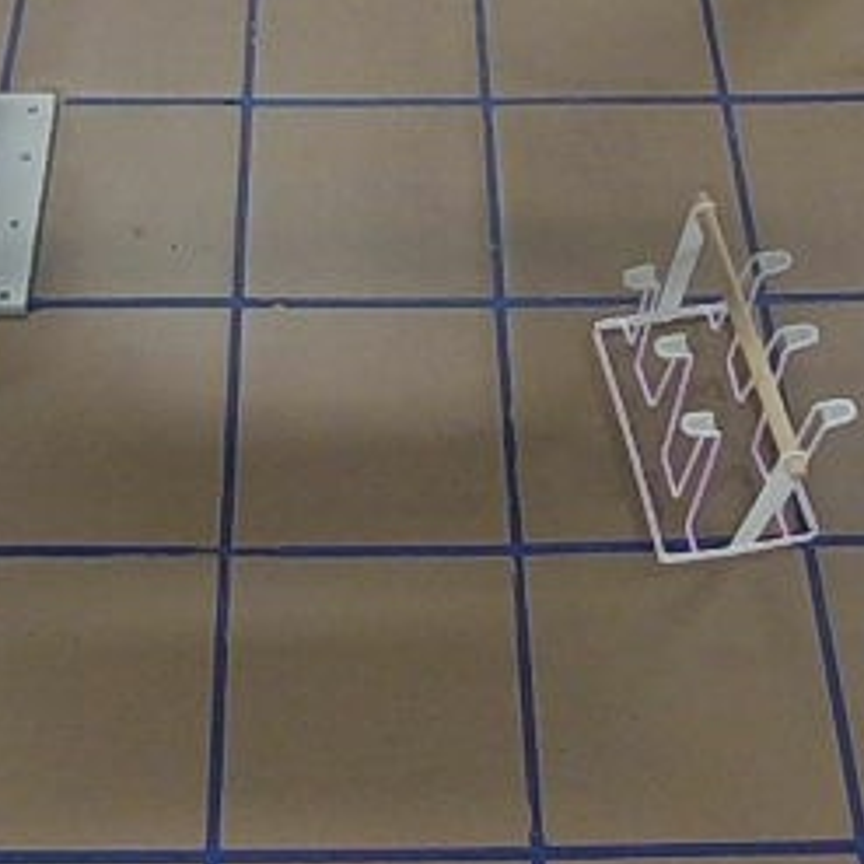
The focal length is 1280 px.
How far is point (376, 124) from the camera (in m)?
1.286
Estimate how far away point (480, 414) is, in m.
1.121
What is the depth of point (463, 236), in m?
1.215
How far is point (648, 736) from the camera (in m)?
0.983
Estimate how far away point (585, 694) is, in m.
1.002
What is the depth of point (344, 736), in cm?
98.9
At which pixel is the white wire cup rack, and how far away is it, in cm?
(697, 362), 114.6 cm
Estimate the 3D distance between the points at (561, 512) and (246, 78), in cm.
55.7
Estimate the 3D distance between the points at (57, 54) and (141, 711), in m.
0.694
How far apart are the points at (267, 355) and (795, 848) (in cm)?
58.3
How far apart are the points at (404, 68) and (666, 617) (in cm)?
61.5
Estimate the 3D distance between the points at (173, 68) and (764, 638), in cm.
79.3
